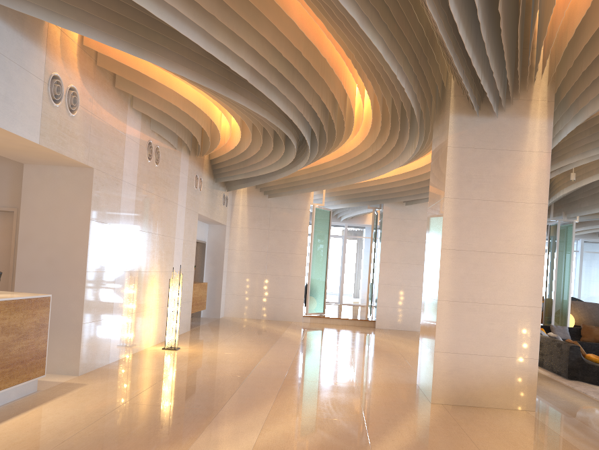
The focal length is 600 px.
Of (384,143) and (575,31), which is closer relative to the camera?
(575,31)

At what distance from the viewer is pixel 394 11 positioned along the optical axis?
528cm

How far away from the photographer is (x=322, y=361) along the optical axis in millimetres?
9880

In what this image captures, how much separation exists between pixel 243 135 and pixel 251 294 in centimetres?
608

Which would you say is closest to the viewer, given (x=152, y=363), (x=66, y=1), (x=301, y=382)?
(x=66, y=1)

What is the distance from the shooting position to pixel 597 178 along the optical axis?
10.9 metres

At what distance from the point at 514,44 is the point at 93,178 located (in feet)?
17.5

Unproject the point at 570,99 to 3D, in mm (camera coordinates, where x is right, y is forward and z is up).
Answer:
(3214, 7126, 1485)

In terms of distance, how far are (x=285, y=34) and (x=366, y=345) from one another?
799 centimetres

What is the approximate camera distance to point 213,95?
8441 mm

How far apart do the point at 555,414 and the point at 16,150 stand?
6.86 meters

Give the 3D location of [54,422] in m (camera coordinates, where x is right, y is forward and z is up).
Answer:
(-2.20, 5.29, -1.76)

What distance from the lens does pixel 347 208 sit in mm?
20598

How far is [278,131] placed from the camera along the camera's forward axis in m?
9.36

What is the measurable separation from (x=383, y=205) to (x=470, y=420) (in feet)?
35.7

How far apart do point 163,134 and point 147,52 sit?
417 cm

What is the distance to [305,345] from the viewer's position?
11.9 metres

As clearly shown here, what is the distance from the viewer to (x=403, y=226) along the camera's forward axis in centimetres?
1681

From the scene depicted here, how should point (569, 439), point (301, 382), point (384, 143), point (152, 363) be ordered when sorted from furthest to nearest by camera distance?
1. point (384, 143)
2. point (152, 363)
3. point (301, 382)
4. point (569, 439)

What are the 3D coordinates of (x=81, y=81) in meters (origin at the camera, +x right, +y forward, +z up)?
(-2.54, 7.12, 1.67)

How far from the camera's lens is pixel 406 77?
21.4ft

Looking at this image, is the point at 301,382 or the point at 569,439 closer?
the point at 569,439
